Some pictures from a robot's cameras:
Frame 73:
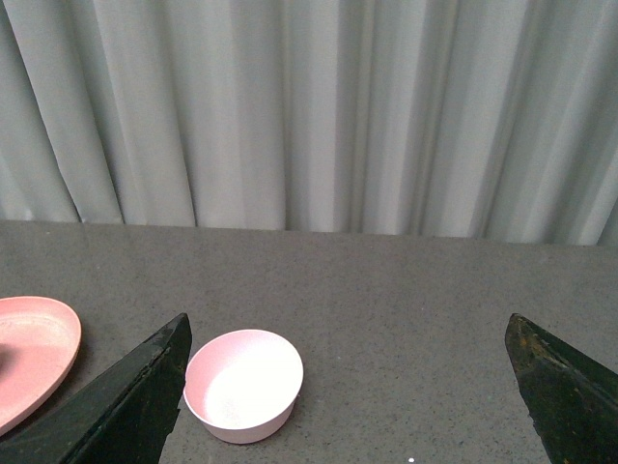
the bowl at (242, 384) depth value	437 millimetres
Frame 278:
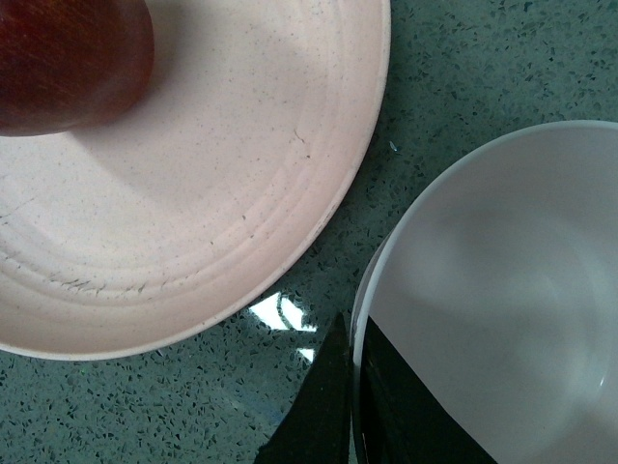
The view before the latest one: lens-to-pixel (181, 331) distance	93 millimetres
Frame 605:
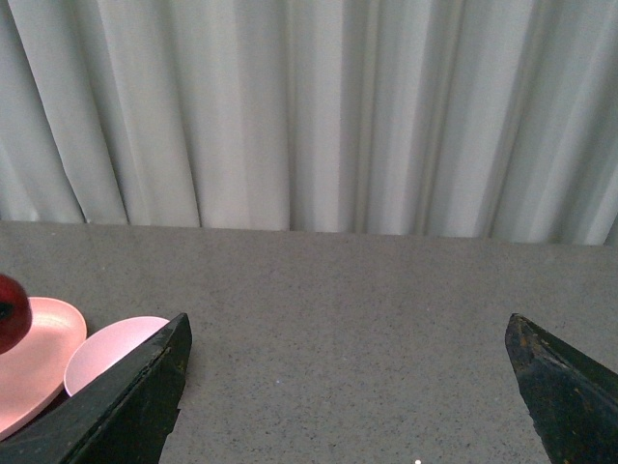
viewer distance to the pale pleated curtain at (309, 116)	648 millimetres
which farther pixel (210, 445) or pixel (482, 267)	pixel (482, 267)
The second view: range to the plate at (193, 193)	160 millimetres
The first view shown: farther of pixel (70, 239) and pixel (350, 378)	pixel (70, 239)
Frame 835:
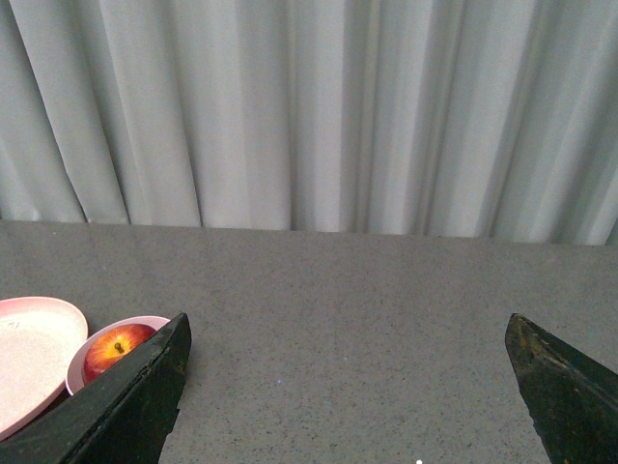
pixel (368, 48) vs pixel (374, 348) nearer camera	pixel (374, 348)
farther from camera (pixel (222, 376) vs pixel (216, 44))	pixel (216, 44)
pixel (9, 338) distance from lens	495 millimetres
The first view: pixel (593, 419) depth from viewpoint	72 millimetres
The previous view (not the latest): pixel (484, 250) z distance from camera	687 millimetres
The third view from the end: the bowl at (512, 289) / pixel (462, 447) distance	100 millimetres
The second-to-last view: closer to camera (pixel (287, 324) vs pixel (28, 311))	pixel (28, 311)
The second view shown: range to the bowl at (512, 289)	144 millimetres
